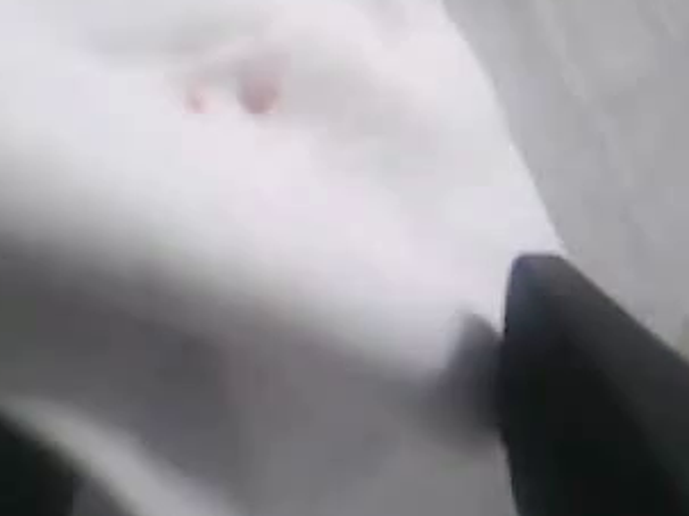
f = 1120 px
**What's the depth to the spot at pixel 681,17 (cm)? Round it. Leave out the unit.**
25

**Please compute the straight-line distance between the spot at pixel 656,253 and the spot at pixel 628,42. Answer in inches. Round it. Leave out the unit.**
2

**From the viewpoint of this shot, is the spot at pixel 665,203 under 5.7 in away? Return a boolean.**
false

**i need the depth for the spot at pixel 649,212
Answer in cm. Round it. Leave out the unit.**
27

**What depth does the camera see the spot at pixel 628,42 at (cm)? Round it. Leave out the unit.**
24

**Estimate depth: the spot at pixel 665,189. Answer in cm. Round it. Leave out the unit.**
27

